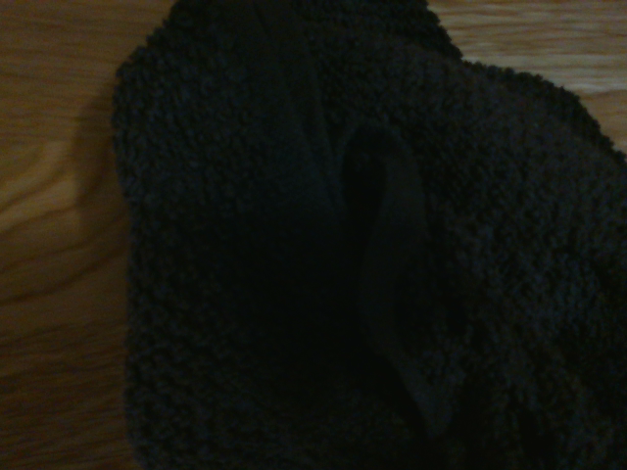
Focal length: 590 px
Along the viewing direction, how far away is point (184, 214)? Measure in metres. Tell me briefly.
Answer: The estimated depth of point (184, 214) from the camera is 0.140 meters.
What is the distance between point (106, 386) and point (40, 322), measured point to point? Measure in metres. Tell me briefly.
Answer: The straight-line distance between point (106, 386) and point (40, 322) is 0.023 meters.
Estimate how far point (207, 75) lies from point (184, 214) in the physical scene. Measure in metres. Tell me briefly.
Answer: Going straight from point (184, 214) to point (207, 75) covers 0.034 meters.
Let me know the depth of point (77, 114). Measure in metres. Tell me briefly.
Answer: Measured from the camera, point (77, 114) is 0.155 meters away.
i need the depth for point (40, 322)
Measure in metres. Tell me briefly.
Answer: Along the camera's viewing axis, point (40, 322) is 0.152 meters out.
